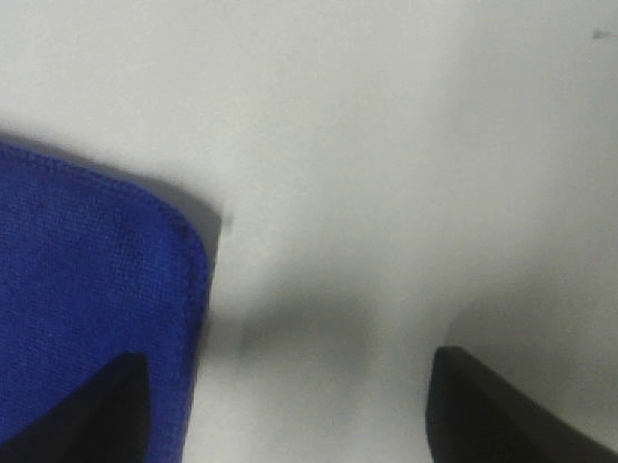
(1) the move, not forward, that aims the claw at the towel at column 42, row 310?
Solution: 6.4cm to the left and 0.4cm up
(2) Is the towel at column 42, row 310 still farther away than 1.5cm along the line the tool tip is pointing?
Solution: yep
